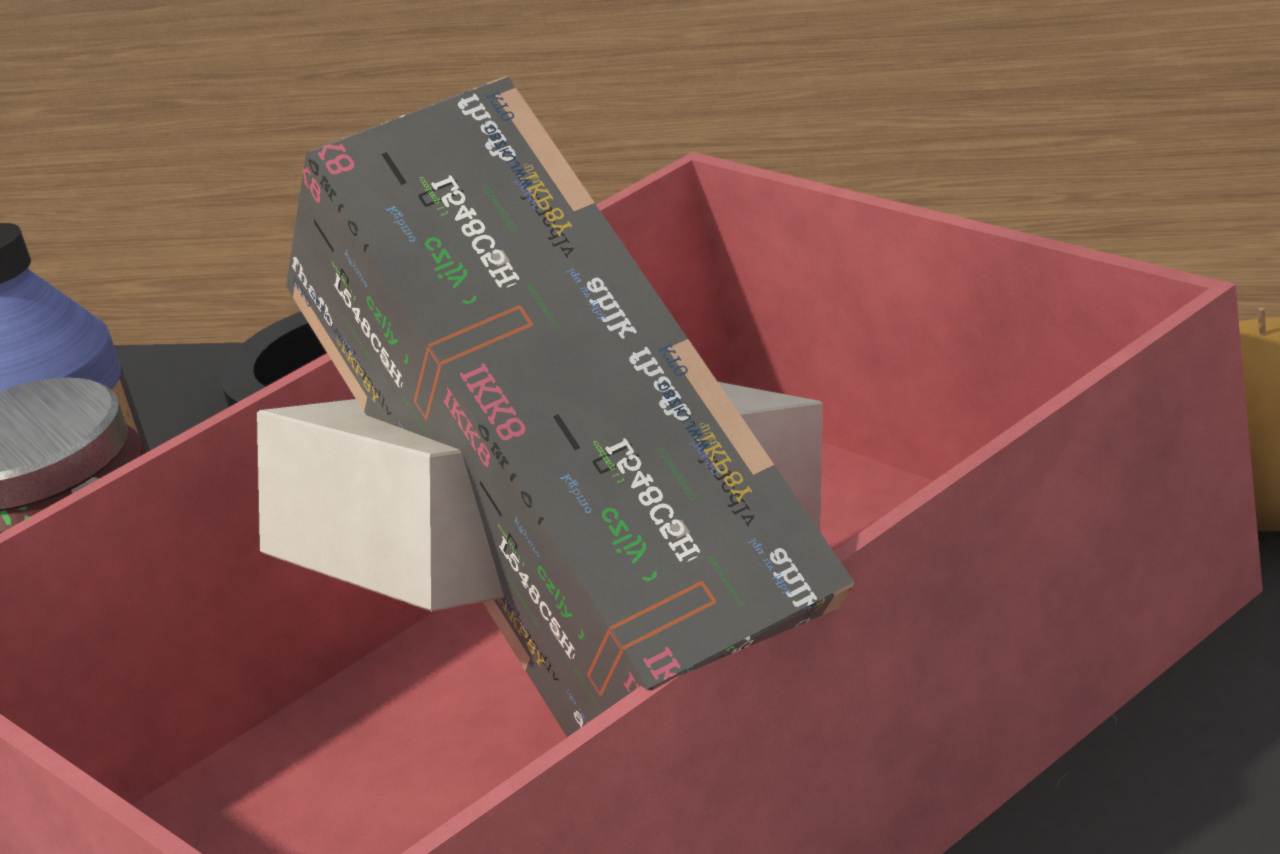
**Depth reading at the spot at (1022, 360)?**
Roughly 34.4 inches from the viewpoint.

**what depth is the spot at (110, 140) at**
I'd say 131.2 inches.

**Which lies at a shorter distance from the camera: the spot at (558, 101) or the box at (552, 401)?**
That's the box at (552, 401).

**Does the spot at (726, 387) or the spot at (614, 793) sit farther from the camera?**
The spot at (726, 387), it's more distant.

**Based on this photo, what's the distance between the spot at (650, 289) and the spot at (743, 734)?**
Just about 5.3 inches.

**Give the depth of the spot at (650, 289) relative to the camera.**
About 28.2 inches.

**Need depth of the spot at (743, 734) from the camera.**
Around 26.8 inches.

